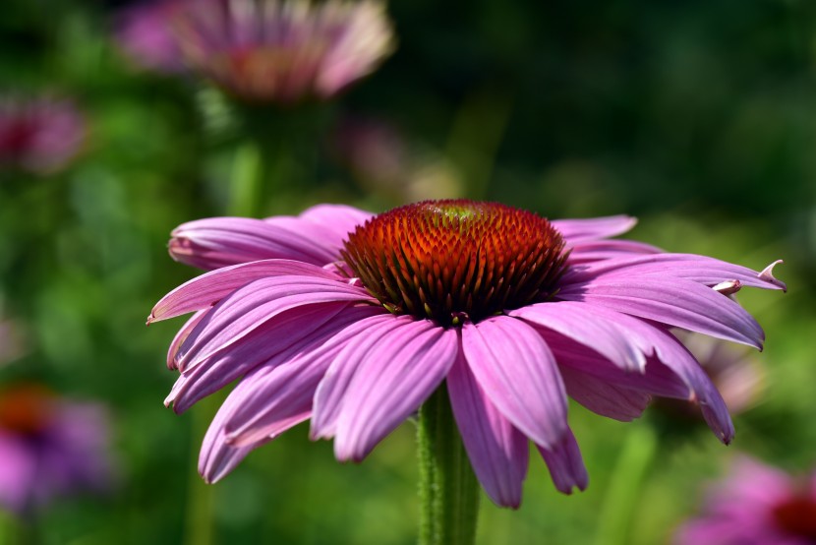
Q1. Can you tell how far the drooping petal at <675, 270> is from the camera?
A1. 9.1 in.

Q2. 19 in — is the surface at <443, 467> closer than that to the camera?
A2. Yes.

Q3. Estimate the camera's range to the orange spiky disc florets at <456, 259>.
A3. 9.2 in.

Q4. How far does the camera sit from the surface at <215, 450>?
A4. 8.4 in.

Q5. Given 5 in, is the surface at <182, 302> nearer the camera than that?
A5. No.

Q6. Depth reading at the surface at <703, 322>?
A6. 8.5 in.

